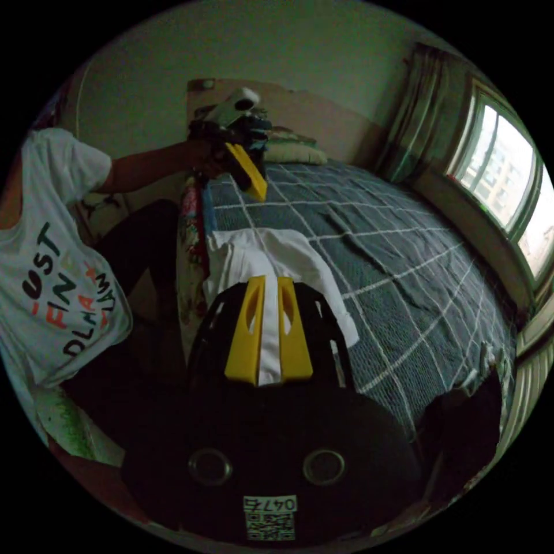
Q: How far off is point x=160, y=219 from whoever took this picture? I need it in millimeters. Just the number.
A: 452
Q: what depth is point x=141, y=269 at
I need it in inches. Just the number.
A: 17.0
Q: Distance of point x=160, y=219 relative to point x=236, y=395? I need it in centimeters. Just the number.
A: 62.2
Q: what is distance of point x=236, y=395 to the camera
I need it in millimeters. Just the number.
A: 48
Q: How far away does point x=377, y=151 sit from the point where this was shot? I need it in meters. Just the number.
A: 1.299
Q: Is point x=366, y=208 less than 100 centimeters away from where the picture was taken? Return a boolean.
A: True
